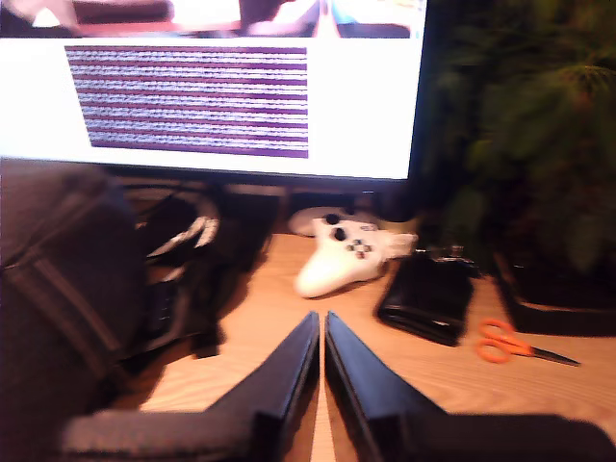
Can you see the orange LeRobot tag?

no

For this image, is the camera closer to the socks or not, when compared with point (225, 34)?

not visible

